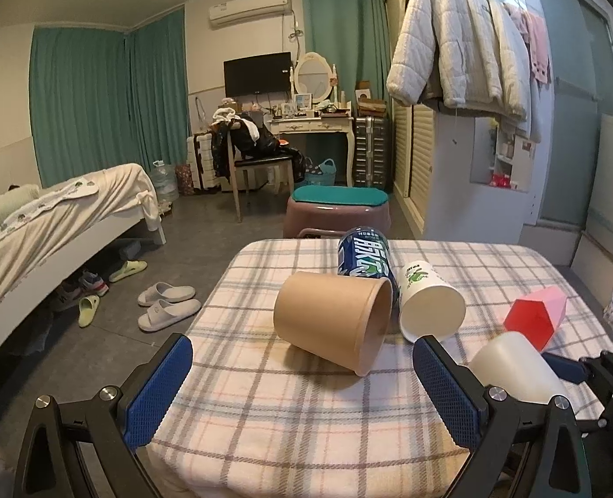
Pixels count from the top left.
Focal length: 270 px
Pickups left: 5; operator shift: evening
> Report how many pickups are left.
5 pickups
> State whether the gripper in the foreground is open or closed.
The gripper is open, with its two fingers spread apart.
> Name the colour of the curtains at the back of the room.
Teal green
> Which is the more distant of pixel <175, 317> and the purple stool seen at <338, 212>?
Pixel <175, 317>
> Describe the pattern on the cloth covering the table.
The cloth has a plaid pattern of crossing stripes.
> Report the depth difference of pixel <104, 109> with respect to the brown paper cup seen at <334, 319>. Roughly is fine.
Around 202 centimetres
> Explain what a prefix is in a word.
A prefix is a group of letters added to the start of a word to change its meaning.
> What's the depth of pixel <309, 164> in this frame? Roughly is fine.
Around 210 centimetres
> Using depth, how far is pixel <175, 317> from the brown paper cup seen at <334, 319>? Roughly is fine.
Around 100 centimetres
